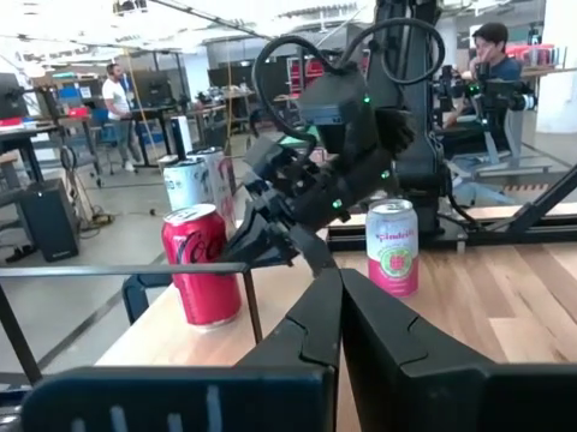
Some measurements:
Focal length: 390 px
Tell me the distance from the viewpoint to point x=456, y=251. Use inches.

24.6

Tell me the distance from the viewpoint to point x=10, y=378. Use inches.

71.1

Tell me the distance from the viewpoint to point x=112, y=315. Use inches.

89.5

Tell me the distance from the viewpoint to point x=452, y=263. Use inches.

23.3

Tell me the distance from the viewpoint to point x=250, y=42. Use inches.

190.2

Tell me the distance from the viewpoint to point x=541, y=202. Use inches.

23.3

